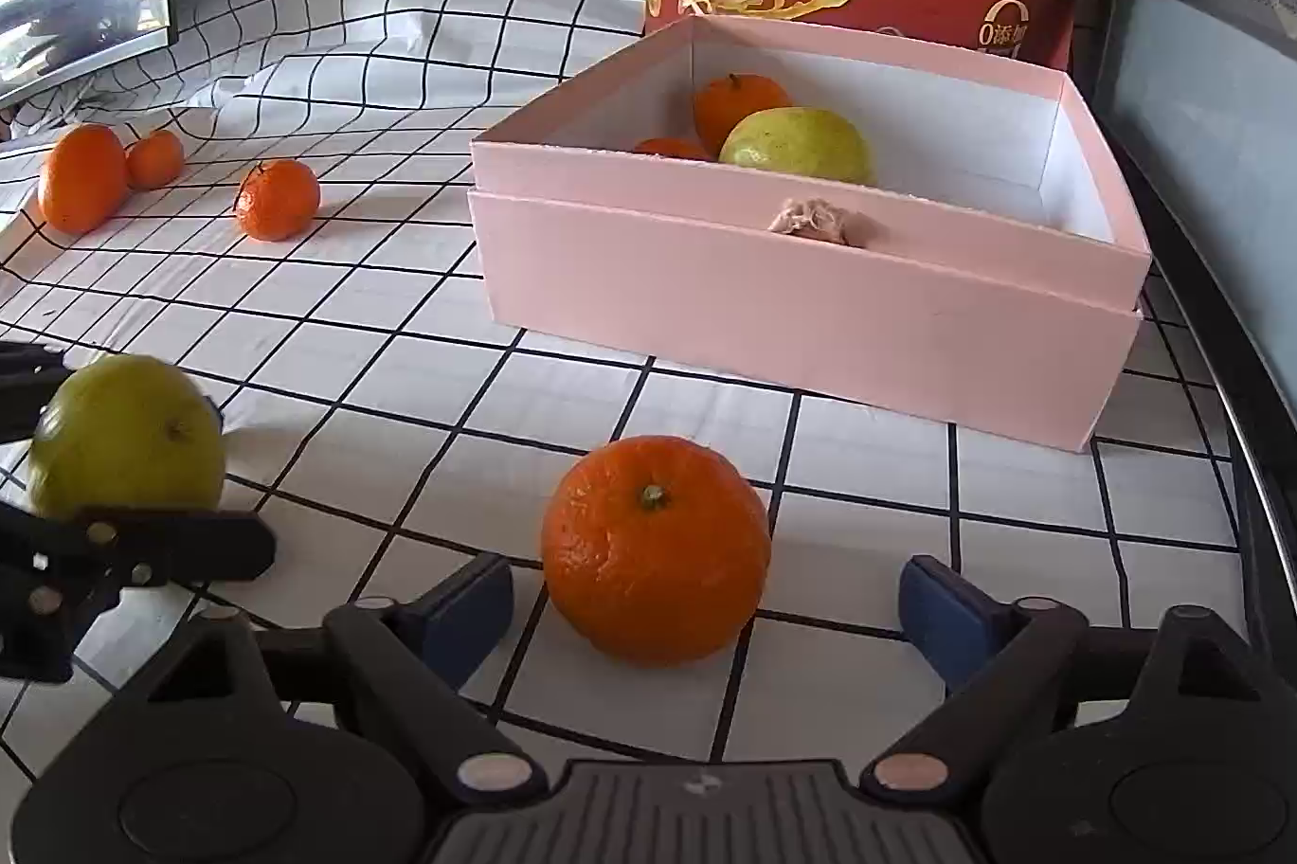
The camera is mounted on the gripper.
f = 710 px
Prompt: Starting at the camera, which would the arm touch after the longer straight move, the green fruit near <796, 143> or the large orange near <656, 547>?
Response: the green fruit

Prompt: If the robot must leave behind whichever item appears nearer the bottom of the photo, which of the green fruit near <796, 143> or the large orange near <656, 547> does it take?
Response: the green fruit

